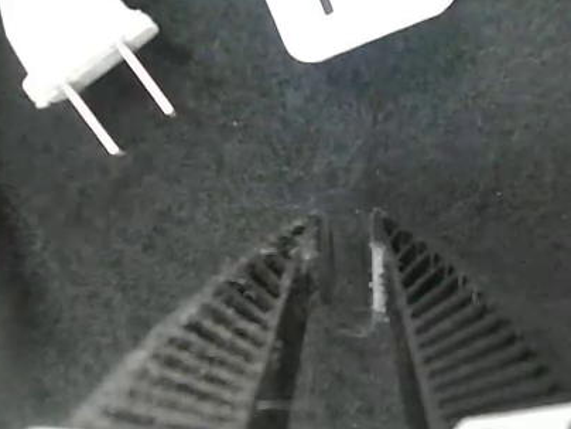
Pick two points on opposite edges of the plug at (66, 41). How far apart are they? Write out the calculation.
Real size ≈ 2.3 cm
Endpoints: (19, 57), (147, 16)
Size in pixels = √((147 - 19)² + (57 - 16)²) = 134 px
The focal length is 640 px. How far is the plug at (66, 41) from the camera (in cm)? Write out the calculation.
Distance = focal length · real size / size in pixels = 640 · 2.3 / 134 = 11.0 cm
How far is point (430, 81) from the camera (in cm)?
12.6
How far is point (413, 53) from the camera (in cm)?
12.5
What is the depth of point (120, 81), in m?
0.125
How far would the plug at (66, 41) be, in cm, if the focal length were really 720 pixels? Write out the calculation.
Distance = focal length · real size / size in pixels = 720 · 2.3 / 134 = 12.4 cm
